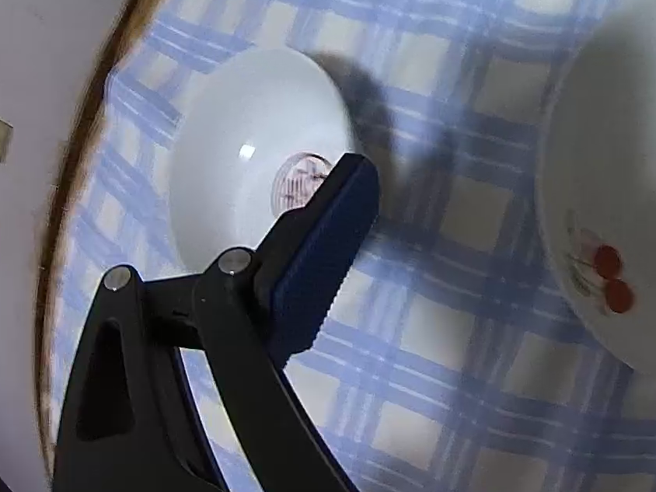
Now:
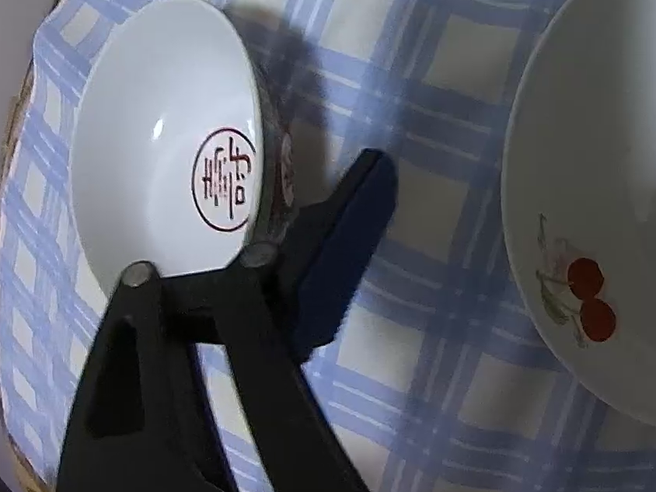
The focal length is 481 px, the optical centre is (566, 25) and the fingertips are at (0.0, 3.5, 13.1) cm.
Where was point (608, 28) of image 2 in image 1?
[620, 60]
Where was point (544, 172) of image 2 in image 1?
[571, 175]
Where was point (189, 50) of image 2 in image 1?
[280, 91]
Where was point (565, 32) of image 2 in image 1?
[584, 66]
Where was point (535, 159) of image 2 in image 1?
[563, 165]
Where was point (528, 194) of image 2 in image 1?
[558, 192]
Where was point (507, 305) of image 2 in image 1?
[544, 289]
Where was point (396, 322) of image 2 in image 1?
[452, 308]
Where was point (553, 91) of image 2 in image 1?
[575, 111]
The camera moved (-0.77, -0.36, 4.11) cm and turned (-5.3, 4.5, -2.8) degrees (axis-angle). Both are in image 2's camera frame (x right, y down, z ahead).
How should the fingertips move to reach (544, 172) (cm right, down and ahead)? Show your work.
Match in image 1: (571, 175)
Lens distortion: small
Corrected for the turn = (571, 175) rotated by (5.3, -4.5, 2.8) degrees = (527, 127)
Parallax in y = 127 - 172 = -45 px
Pixels from centre = 127 - 25 = 102 px
Depth = (focal length × move down - pixels from centre × move ahead) / parallax = (481 × (-0.36) - 102 × 4.11) / (-45) = (-173.16 - 419.22) / (-45) = -592.38 / (-45) = 13.2 cm
Right of the camera ≈ -0.6 cm
Down from the camera ≈ 4.2 cm
From the fingertips = (right, down, depth) - fingertips = (-0.6, 4.2, 13.2) - (0.0, 3.5, 13.1) = (-0.6, 0.7, 0.1) cm
Between the fingers? yes
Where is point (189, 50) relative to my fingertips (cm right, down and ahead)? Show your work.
Match in image 1: (280, 91)
Lens distortion: too large to triangulate
Estimated depth ≈ 13.0 cm
Right of the camera ≈ -13.2 cm
Down from the camera ≈ 0.9 cm
From the fingertips = (right, down, depth) - fingertips = (-13.2, 0.9, 13.0) - (0.0, 3.5, 13.1) = (-13.2, -2.6, -0.1) cm
Between the fingers? no
